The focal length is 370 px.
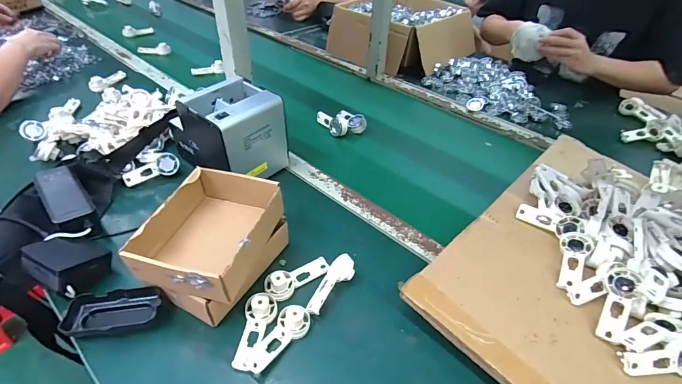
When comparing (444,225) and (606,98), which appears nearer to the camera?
(444,225)

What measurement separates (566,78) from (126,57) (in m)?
1.325

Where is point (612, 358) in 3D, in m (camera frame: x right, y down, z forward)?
(0.312, 0.191, 0.420)

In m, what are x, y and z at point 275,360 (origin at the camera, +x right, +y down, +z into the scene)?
(-0.078, 0.201, 0.435)

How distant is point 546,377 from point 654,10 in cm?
99.9

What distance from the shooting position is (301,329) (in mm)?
453

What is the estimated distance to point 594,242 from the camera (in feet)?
1.679

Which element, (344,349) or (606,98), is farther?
(606,98)

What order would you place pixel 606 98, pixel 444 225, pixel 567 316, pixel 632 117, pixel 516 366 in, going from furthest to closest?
pixel 606 98 > pixel 632 117 > pixel 444 225 > pixel 567 316 > pixel 516 366

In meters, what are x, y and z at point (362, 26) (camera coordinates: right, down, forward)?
(0.066, -0.500, 1.104)

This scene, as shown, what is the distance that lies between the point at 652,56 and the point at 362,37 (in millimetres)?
770

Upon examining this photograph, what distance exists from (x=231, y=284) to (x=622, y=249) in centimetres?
52.2

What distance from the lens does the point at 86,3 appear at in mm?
1533

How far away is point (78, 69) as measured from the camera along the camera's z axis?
1.034 meters

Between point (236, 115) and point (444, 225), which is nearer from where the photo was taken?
point (236, 115)

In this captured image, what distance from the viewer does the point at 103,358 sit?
16.96 inches

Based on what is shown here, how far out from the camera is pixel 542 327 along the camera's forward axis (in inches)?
17.48

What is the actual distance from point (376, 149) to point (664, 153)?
0.645m

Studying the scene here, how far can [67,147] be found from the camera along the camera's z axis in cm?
73.4

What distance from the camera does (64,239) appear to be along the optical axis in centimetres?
51.5

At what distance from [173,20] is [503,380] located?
1.646m

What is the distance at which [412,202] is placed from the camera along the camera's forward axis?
2.362 feet

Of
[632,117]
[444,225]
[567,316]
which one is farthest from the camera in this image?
[632,117]
